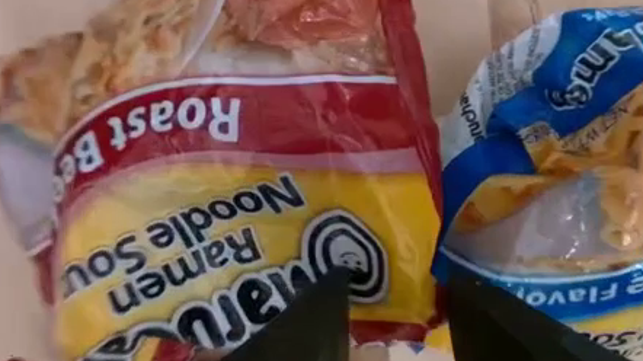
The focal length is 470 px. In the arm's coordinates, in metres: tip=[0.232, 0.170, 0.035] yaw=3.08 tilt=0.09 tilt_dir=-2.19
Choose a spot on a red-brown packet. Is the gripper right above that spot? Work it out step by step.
Red-brown packet: at (377, 287)
Spot straight below the gripper: (404, 282)
Error right in the image ≈ -0.007 m
Error up in the image ≈ 0.005 m
Image right, in the arm's axes = (cos(yaw), sin(yaw)) = (cos(3.08), sin(3.08)) = (-0.998, 0.062)
Image up, in the arm's axes = (-sin(yaw), cos(yaw)) = (-0.062, -0.998)
Move = error right · image right + error up · image up = -0.007 · (-0.998, 0.062) + 0.005 · (-0.062, -0.998) = (0.007, -0.005) m
New position = tip + move = (0.232, 0.170) + (0.007, -0.005) = (0.239, 0.165) m
Distance to move = √(0.007² + (-0.005)²) = 0.009 m
Lined up (within 0.02 m)? 0.009 < 0.02, so yes
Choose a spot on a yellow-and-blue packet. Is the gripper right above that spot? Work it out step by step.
Yellow-and-blue packet: at (624, 156)
Spot straight below the gripper: (404, 282)
Error right in the image ≈ 0.047 m
Error up in the image ≈ 0.030 m
Image right, in the arm's axes = (cos(yaw), sin(yaw)) = (cos(3.08), sin(3.08)) = (-0.998, 0.062)
Image up, in the arm's axes = (-sin(yaw), cos(yaw)) = (-0.062, -0.998)
Move = error right · image right + error up · image up = 0.047 · (-0.998, 0.062) + 0.030 · (-0.062, -0.998) = (-0.049, -0.027) m
New position = tip + move = (0.232, 0.170) + (-0.049, -0.027) = (0.183, 0.143) m
Distance to move = √((-0.049)² + (-0.027)²) = 0.056 m
Lined up (within 0.02 m)? 0.056 ≥ 0.02, so no
